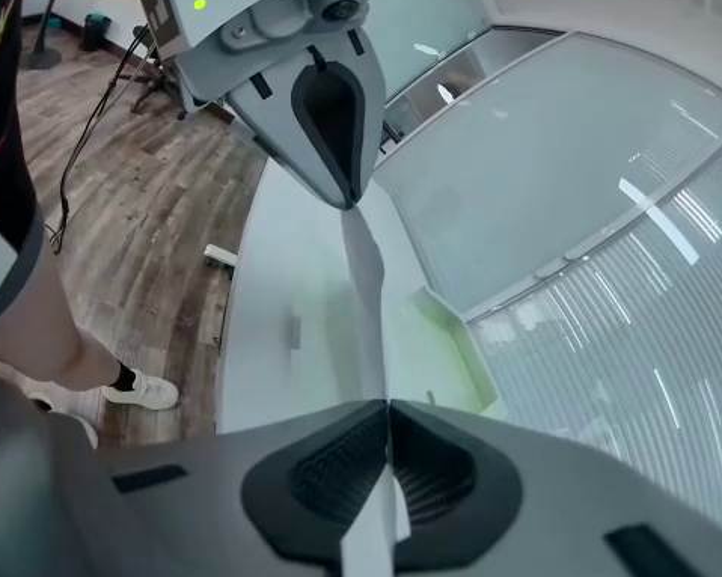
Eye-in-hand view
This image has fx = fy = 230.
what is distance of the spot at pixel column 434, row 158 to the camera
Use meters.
0.932 meters
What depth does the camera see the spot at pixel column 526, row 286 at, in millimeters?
510 millimeters
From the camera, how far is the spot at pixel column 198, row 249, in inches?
35.8 inches
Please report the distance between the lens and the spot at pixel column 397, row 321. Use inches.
17.1 inches
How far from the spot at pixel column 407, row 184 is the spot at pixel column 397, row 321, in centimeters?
79.2 centimeters
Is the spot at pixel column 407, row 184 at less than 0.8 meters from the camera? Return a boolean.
false
